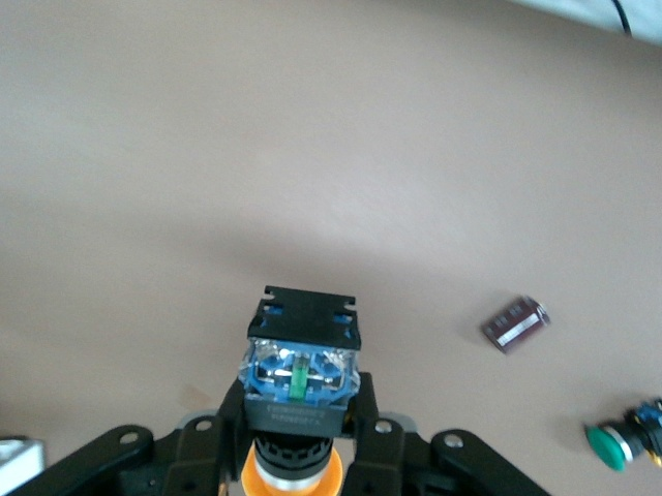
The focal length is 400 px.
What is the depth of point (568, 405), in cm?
38.2
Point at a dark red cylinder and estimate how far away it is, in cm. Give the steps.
Pixel: (515, 324)
Endpoints: (489, 340), (540, 304)
Apparent size = √((540 − 489)² + (340 − 304)²) = 62 px
Physical size ≈ 5.6 cm
Distance from the camera = focal length × physical size ÷ apparent size = 400 × 5.6 ÷ 62 = 36.1 cm
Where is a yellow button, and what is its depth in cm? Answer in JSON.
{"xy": [301, 355], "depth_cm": 12.7}
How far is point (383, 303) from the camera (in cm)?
38.4
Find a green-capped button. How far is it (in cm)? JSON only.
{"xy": [621, 442], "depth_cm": 35.7}
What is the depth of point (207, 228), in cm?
38.7
